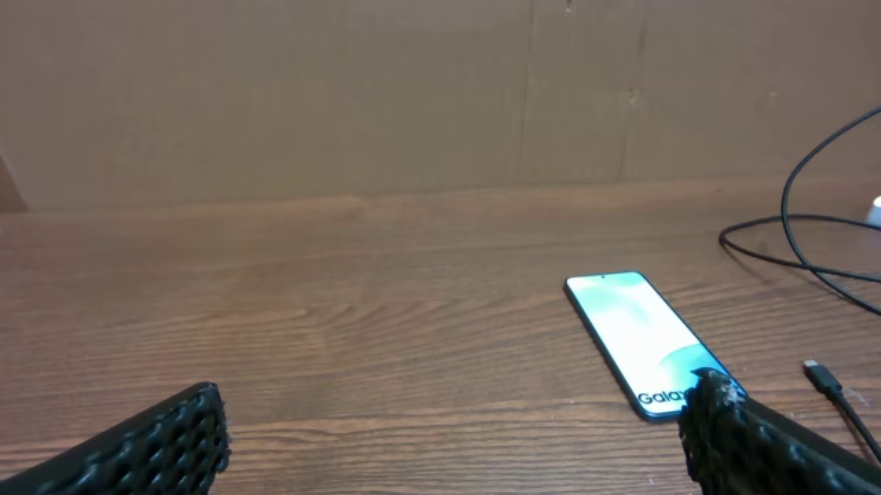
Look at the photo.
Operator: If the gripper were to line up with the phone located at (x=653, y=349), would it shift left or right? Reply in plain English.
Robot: Right, as far as I can tell.
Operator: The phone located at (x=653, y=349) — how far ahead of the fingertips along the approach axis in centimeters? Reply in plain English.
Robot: 19.5 cm in the pointing direction.
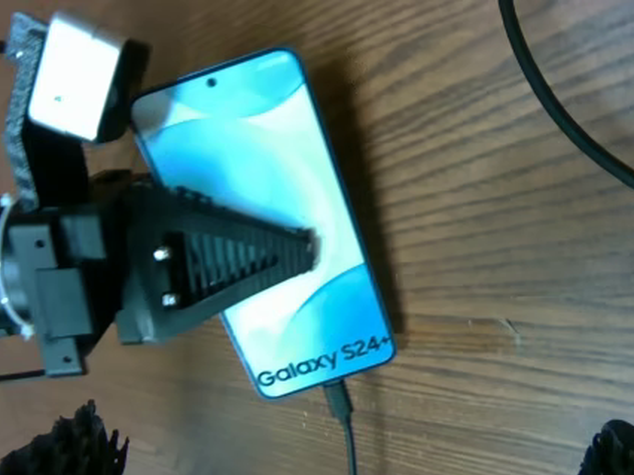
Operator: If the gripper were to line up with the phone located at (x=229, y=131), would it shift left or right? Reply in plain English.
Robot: Left, as far as I can tell.
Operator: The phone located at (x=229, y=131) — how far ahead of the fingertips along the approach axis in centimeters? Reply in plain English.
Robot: 13.7 cm in the pointing direction.
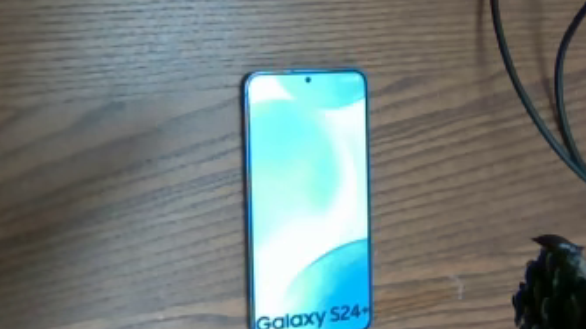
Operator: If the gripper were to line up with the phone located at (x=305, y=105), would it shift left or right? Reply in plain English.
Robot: Right, as far as I can tell.
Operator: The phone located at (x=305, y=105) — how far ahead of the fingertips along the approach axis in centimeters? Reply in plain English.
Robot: 21.8 cm in the pointing direction.
